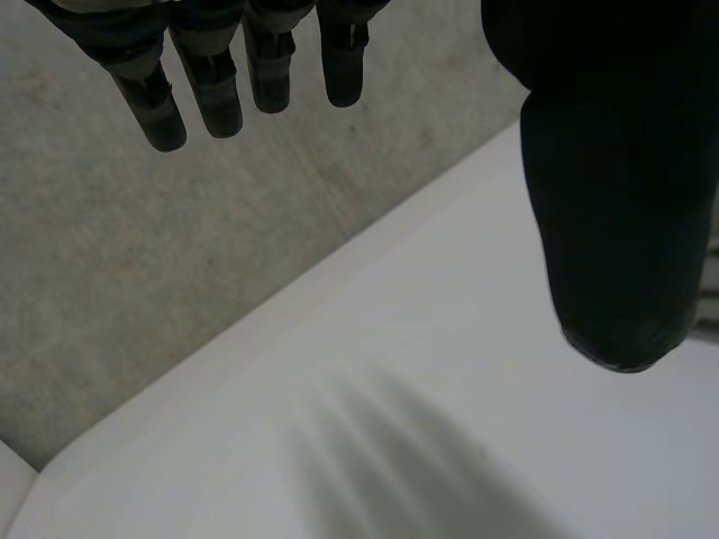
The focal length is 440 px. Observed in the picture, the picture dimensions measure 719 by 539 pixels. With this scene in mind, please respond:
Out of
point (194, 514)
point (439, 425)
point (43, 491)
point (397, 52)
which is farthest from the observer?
point (397, 52)

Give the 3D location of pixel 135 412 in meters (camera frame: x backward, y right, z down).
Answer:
(-0.584, -0.300, 0.186)

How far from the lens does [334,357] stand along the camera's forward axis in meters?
0.42

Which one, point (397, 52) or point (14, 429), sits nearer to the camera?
point (14, 429)

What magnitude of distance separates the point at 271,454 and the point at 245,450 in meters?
0.04

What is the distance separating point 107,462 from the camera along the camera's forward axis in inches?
19.57

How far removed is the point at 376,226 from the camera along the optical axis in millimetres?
734

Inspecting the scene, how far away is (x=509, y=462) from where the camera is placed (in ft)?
0.73

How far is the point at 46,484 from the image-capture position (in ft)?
1.79

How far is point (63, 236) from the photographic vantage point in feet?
1.93

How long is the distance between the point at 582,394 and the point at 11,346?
0.68 metres

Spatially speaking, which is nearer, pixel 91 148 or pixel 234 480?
pixel 234 480

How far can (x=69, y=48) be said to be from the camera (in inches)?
22.13

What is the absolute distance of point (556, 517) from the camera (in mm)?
188

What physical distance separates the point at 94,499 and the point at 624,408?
1.582ft

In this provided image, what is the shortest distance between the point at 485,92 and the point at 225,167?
0.49 meters

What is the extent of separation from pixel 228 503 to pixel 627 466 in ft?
0.84

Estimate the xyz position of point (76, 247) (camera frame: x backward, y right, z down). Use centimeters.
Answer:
(-59.7, -38.7, -3.5)

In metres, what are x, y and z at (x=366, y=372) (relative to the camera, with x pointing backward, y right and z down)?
(-0.366, 0.005, 0.082)

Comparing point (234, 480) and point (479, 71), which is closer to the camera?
point (234, 480)

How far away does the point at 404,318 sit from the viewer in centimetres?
41.1

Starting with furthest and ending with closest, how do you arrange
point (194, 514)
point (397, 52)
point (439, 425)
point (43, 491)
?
point (397, 52), point (43, 491), point (194, 514), point (439, 425)

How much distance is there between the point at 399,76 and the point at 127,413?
66.3cm
